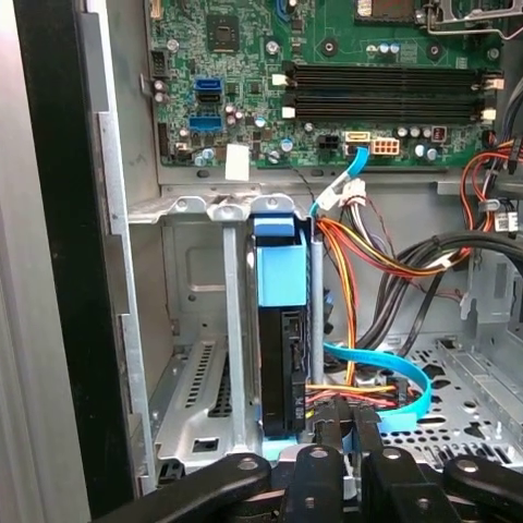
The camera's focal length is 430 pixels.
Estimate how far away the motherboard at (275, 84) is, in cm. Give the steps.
Actual size ≈ 23.6 cm
Endpoints: (151, 84), (499, 84)
Size in pixels = 499 − 151 = 348 px
Depth = focal length × actual size / size in pixels = 430 × 23.6 / 348 = 29.2 cm
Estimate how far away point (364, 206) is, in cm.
33.6
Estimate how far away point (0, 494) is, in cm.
36.9
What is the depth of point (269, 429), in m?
0.206
